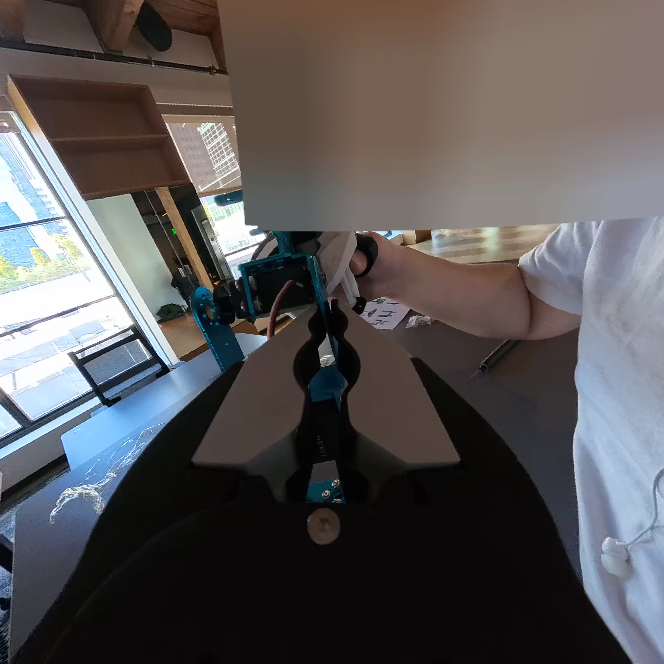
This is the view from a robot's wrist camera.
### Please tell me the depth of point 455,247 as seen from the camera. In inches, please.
About 158.8 inches

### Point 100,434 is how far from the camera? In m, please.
About 1.459 meters

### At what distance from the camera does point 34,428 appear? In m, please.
About 2.554 meters

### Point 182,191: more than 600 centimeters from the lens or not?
No

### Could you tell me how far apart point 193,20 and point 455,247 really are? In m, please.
About 3.979 meters

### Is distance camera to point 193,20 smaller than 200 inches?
Yes

